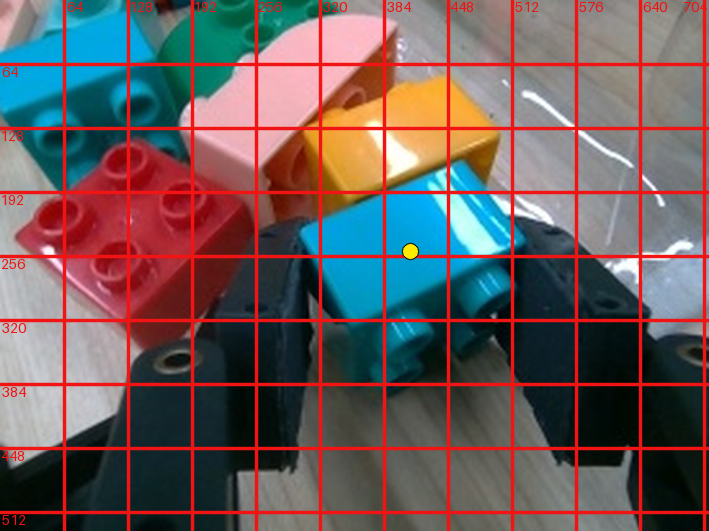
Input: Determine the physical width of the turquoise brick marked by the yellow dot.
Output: About 2.8 cm
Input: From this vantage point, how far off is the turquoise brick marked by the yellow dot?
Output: About 7.8 cm
